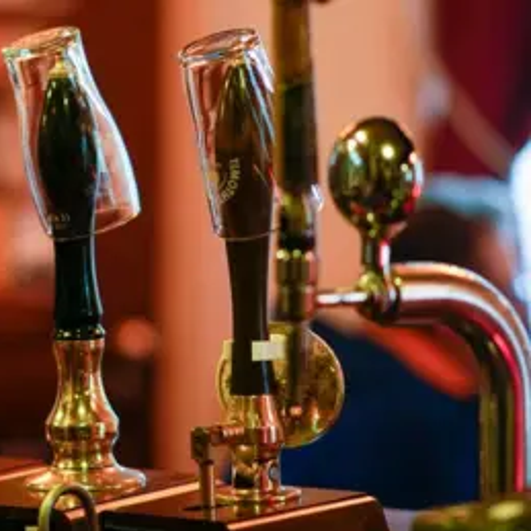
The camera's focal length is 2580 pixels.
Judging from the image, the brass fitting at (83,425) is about 0.1m long.
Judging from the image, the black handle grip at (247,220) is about 0.2m long.
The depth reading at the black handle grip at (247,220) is 1.8m.
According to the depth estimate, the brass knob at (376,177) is 1.7m from the camera.
